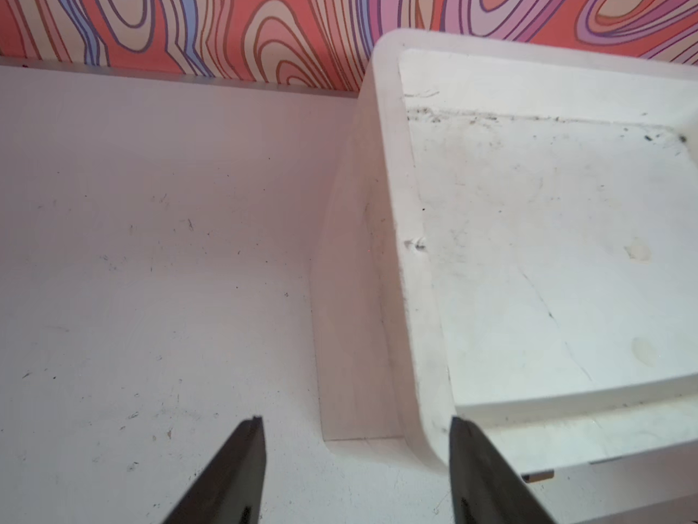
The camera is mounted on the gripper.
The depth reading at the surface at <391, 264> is 15.9 cm.
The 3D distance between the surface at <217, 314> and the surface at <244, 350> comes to 4.5 cm.
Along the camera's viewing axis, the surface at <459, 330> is 16.9 cm out.
